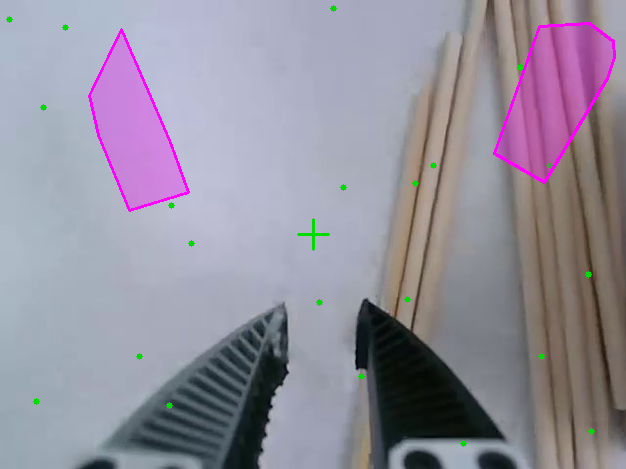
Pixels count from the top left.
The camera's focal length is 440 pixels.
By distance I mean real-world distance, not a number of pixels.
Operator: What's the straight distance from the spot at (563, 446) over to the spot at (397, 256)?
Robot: 84 mm
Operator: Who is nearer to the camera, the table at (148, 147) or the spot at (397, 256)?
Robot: the spot at (397, 256)
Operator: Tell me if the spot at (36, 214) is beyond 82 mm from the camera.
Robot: yes
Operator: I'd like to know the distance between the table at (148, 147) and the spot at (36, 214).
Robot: 59 mm
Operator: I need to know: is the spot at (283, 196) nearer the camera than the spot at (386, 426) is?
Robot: no
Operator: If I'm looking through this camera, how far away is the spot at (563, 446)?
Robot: 149 mm
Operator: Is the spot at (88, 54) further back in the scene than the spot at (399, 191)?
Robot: yes
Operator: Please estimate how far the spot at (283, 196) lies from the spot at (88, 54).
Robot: 113 mm
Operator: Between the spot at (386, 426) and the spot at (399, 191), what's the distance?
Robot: 98 mm
